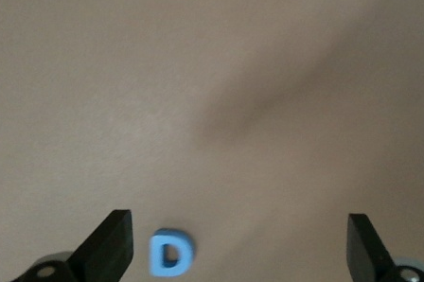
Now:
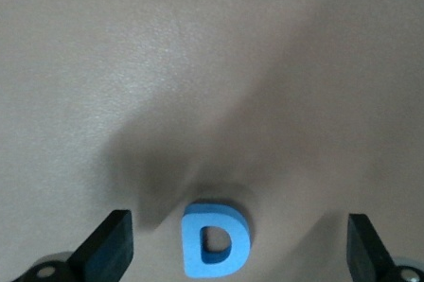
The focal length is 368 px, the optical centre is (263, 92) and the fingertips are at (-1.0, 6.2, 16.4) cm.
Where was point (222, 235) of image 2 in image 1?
[175, 250]
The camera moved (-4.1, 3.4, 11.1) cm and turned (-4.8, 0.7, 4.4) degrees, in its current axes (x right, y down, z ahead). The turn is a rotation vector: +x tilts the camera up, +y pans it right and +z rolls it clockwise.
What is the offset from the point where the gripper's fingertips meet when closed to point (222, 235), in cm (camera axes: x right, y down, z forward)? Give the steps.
In image 1: (175, 250)
Lens distortion: small
Without the rotation = (175, 250) rotated by (4.8, -0.7, -4.4) degrees = (184, 221)
Parallax in x = 184 − 222 = -38 px
Pixels from centre = 184 − 263 = -79 px
Depth = (focal length × move right − pixels from centre × move ahead) / parallax = (368 × (-4.1) − (-79) × 11.1) / (-38) = (-1508.8 − (-876.9)) / (-38) = -631.9 / (-38) = 16.6 cm
Right of the camera = (x − centre x) × depth / focal length = (222 − 263) × 16.6 / 368 = -1.8 cm
Down from the camera = (y − centre y) × depth / focal length = (235 − 92) × 16.6 / 368 = 6.5 cm
From the fingertips = (right, down, depth) − fingertips = (-1.8, 6.5, 16.6) − (-1.0, 6.2, 16.4) = (-0.8, 0.3, 0.2) cm
Between the fingers? yes
